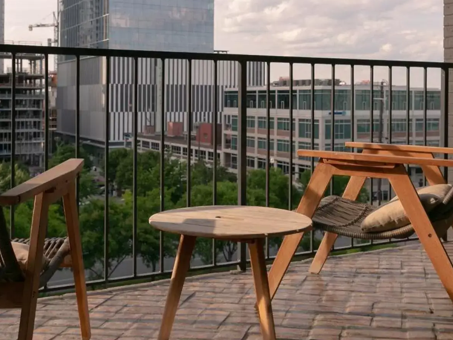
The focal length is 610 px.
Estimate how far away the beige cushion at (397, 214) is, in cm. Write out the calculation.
Edge pixels: (369, 232), (447, 183)
Actual span: about 34.4 cm
Span in the image = sqrt((447 - 369)^2 + (232 - 183)^2) = 92 px
Depth = focal length * actual span / span in the image = 610 * 34.4 / 92 = 228.1 cm
